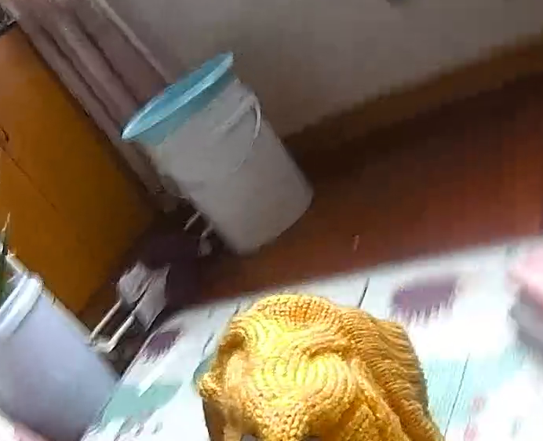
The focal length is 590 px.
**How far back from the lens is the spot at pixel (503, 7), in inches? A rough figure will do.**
Maybe 50 inches.

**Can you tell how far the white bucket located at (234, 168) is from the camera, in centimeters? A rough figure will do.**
145 centimeters, roughly.

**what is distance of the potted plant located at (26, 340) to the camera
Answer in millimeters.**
1221 millimeters.

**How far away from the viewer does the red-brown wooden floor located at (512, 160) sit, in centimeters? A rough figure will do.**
The red-brown wooden floor located at (512, 160) sits about 119 centimeters away.

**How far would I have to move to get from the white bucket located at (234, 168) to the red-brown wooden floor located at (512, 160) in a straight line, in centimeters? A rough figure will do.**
Best guess: 66 centimeters.

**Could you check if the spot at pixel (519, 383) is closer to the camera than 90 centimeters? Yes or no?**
yes

